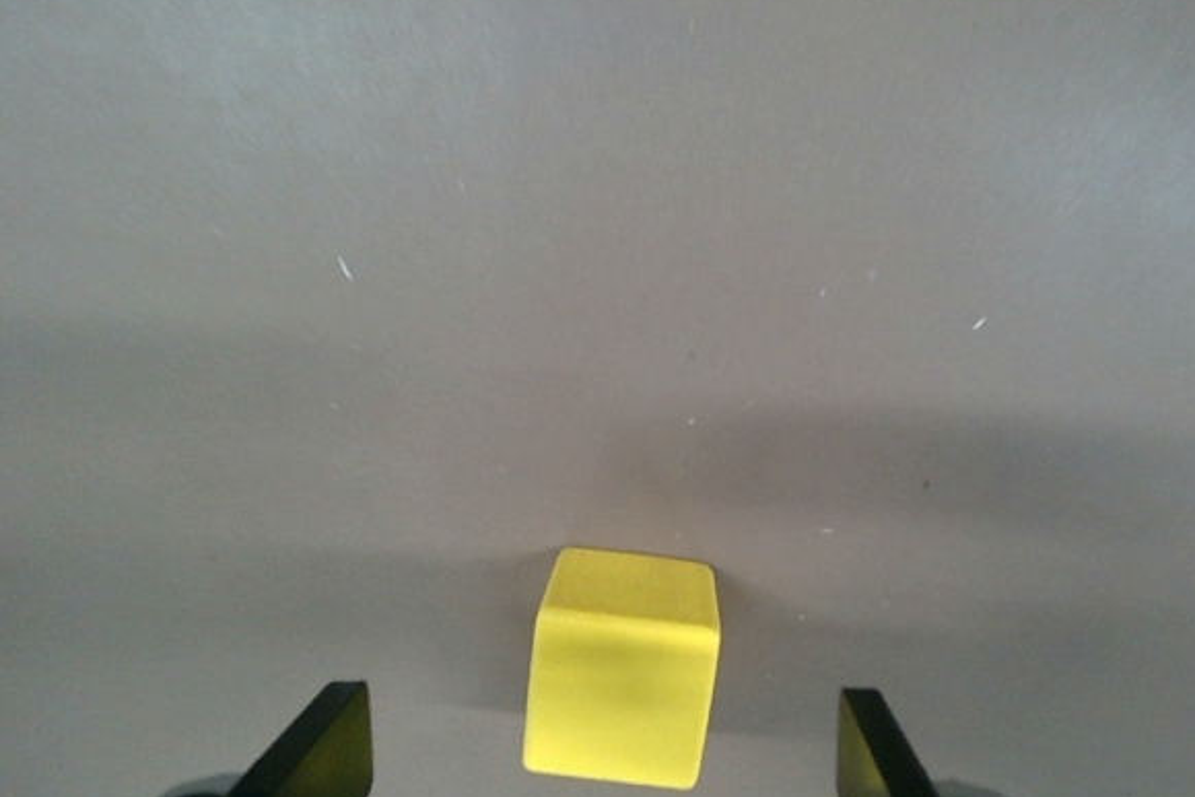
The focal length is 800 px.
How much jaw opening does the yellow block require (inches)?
2.0 inches.

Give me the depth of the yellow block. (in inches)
8.6 inches.

